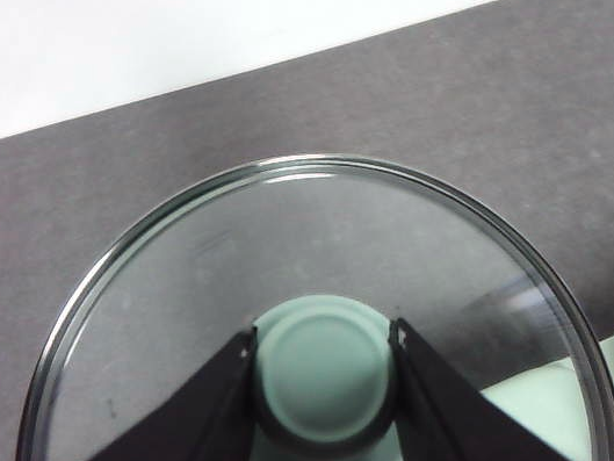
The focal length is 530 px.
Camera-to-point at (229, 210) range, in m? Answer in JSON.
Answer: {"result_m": 0.173}
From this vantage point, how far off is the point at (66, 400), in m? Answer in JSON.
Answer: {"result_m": 0.148}
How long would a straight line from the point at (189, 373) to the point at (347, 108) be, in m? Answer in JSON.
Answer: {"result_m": 0.341}
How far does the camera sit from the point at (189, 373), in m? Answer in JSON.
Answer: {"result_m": 0.267}
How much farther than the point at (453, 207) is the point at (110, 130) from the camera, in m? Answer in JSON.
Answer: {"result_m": 0.345}
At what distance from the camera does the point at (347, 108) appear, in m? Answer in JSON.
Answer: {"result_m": 0.529}
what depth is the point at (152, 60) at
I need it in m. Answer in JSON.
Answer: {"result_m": 0.493}
